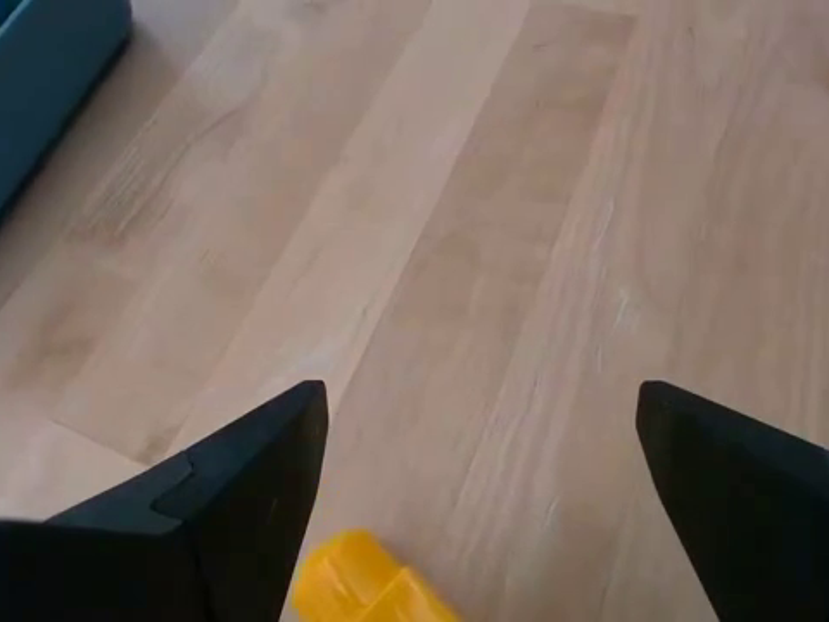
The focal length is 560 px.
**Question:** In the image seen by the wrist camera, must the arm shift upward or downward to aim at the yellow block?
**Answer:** down

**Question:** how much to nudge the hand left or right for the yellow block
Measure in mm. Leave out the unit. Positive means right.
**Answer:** -28

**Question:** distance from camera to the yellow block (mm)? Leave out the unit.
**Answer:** 141

